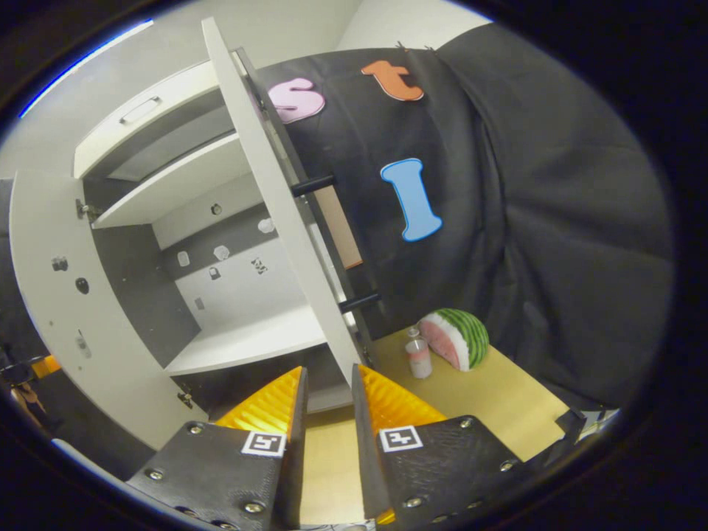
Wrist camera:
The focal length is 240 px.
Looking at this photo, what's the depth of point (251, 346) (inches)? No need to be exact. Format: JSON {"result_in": 16}
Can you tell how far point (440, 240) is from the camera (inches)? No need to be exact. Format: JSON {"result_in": 24}
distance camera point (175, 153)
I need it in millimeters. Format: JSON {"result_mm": 397}
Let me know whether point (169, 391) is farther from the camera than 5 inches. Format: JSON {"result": true}
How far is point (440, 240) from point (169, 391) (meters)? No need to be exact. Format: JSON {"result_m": 0.78}
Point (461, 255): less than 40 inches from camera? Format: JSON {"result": true}
